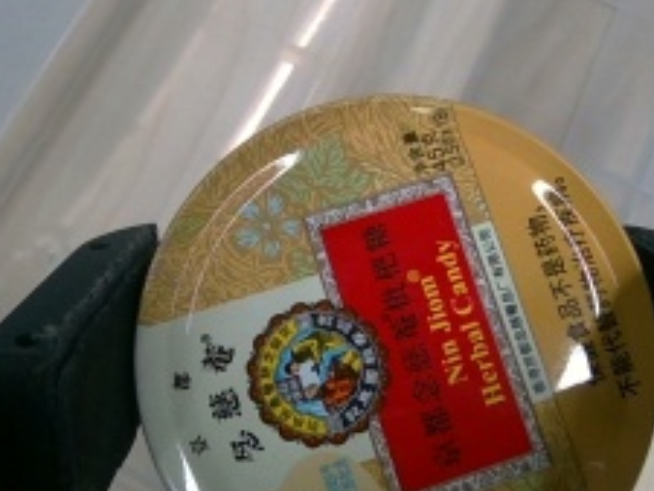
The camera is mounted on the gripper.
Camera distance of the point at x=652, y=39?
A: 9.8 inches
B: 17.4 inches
A
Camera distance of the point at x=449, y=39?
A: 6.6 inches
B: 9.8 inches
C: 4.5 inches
B
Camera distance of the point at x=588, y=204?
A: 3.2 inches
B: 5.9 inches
A
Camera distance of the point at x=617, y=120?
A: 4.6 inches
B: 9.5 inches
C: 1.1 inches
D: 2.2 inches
B
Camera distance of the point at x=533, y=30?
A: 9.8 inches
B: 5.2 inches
A
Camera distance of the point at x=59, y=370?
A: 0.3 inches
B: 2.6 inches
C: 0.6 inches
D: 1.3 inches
B
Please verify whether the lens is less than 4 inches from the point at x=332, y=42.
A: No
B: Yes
A
